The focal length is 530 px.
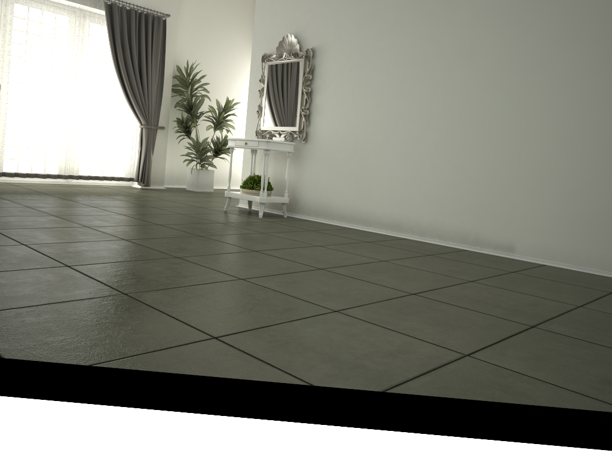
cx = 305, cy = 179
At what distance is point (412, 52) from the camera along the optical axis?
4.81 m

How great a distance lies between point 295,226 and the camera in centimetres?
491

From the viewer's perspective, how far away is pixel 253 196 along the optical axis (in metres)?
5.50

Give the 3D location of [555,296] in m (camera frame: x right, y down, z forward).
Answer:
(1.35, 0.63, 2.84)

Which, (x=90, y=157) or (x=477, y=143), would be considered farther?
(x=90, y=157)

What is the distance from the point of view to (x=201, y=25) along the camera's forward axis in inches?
354

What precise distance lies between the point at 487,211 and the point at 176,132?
219 inches

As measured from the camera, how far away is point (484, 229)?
14.0ft

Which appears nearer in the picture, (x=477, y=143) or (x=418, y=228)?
(x=477, y=143)

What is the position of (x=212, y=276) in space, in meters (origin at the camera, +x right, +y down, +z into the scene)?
(-0.46, 0.48, 2.62)

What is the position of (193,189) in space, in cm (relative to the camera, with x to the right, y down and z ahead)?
(-177, 16, 834)

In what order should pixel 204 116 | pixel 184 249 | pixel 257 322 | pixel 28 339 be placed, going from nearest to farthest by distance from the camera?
pixel 28 339, pixel 257 322, pixel 184 249, pixel 204 116

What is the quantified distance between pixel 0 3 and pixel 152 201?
3136 mm

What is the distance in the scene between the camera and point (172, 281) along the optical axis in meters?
2.44

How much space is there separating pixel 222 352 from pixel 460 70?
3571 mm

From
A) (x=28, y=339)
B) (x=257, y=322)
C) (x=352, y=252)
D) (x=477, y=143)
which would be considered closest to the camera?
(x=28, y=339)

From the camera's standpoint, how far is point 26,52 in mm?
6788

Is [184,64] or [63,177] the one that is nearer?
[63,177]

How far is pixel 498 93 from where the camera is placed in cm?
424

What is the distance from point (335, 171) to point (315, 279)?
2.73 metres

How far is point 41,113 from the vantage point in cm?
698

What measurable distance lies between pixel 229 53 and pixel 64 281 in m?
7.69

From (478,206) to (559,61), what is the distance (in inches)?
49.4
